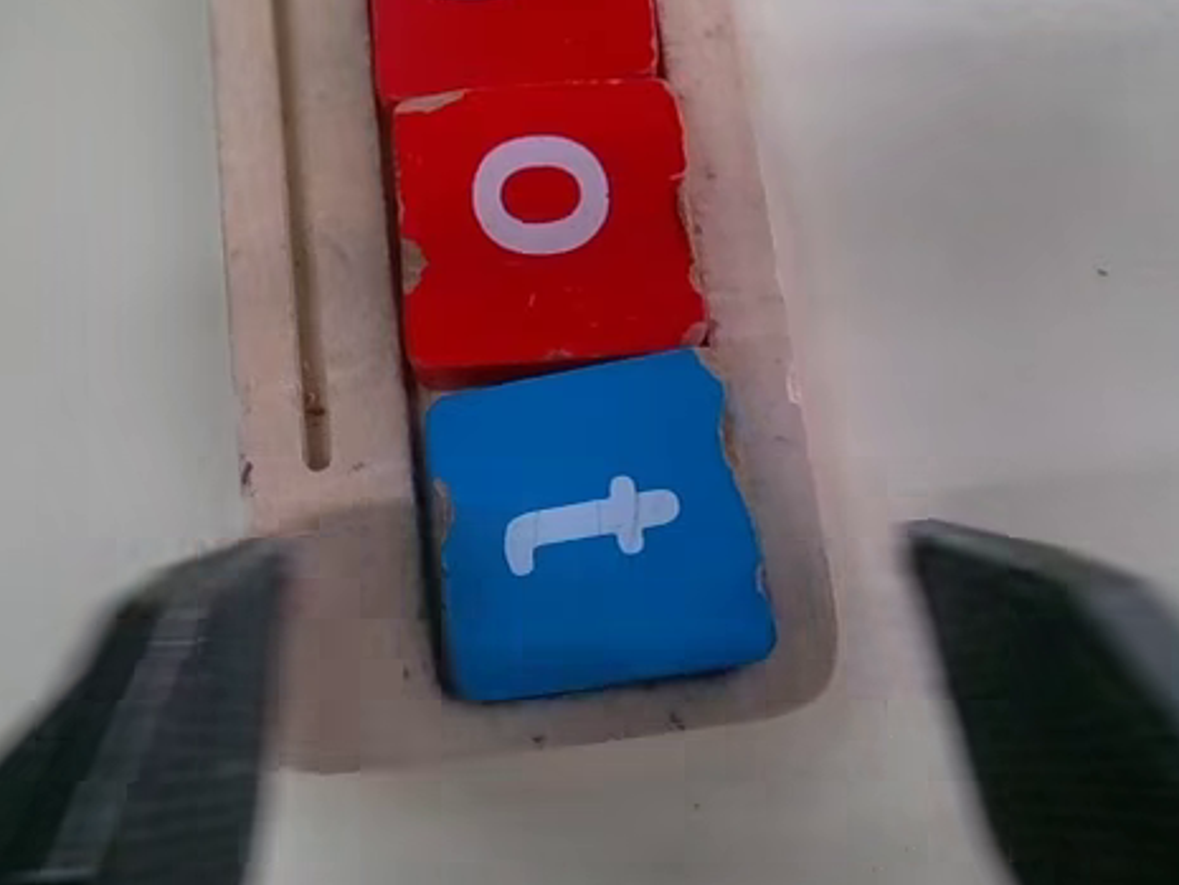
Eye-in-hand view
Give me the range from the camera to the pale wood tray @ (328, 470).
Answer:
4.2 inches
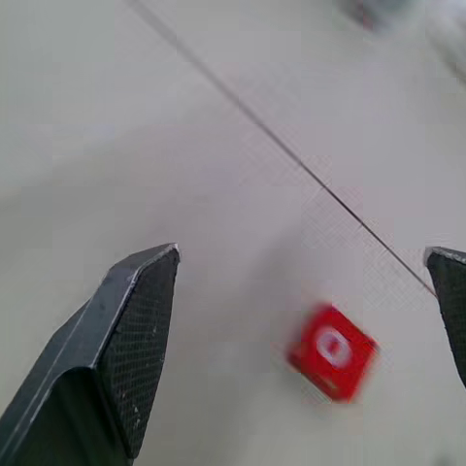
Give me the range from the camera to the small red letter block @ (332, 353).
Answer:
5.8 inches
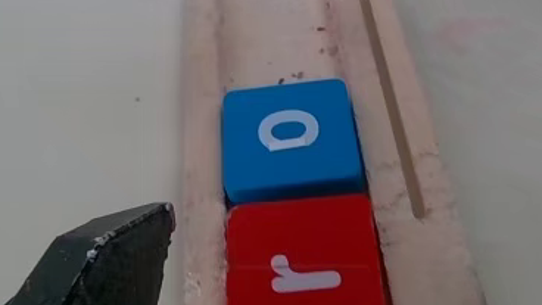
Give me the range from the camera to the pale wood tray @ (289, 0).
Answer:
6.1 inches
